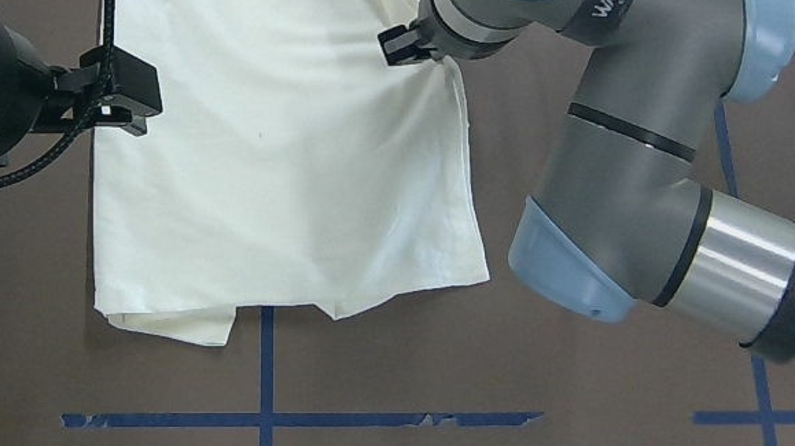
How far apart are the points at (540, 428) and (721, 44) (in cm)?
37.4
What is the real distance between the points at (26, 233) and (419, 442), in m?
0.362
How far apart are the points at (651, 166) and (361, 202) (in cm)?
29.6
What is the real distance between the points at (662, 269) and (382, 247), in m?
0.283
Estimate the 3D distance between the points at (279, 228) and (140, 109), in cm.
29.4
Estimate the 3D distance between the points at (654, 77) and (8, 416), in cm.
54.9
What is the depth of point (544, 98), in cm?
85.7
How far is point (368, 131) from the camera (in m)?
0.825
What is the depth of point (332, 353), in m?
0.777
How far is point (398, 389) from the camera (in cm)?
76.4
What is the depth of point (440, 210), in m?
0.807
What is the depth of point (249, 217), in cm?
78.9
